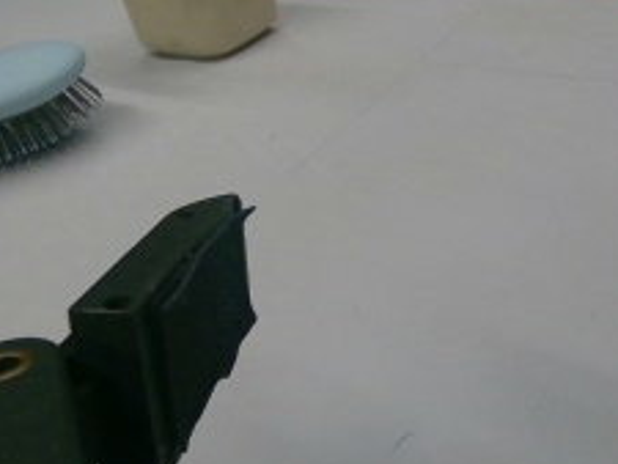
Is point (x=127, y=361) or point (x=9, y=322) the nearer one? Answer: point (x=127, y=361)
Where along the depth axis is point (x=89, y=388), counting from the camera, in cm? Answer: 7.3
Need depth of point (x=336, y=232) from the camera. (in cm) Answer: 22.9
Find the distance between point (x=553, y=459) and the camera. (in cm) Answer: 13.9
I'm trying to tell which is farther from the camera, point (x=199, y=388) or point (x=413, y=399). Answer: point (x=413, y=399)
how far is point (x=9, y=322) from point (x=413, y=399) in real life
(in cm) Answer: 14.4
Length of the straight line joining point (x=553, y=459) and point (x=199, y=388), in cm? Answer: 9.8
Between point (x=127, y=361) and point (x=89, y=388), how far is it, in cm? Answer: 0.6
